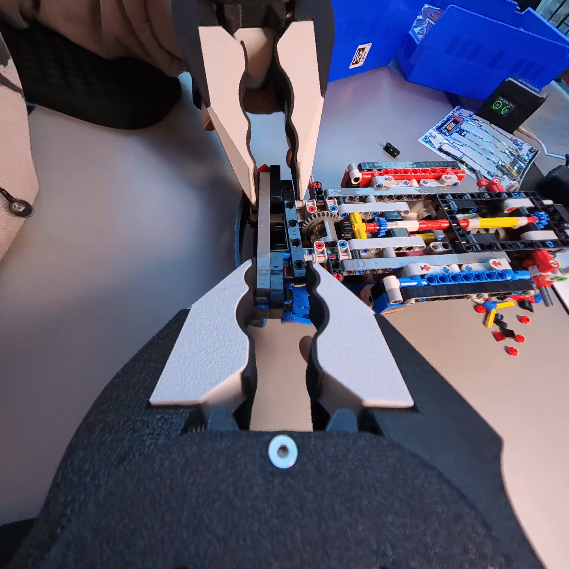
the point at (28,504) distance from lens (cm)	11.9
the point at (55,455) depth (cm)	13.0
distance camera to the point at (557,124) (cm)	51.9
direct distance the point at (264,356)–the point at (520,137) (cm)	62.1
depth of the point at (6,277) (cm)	16.4
camera range to the point at (41,438) (cm)	13.2
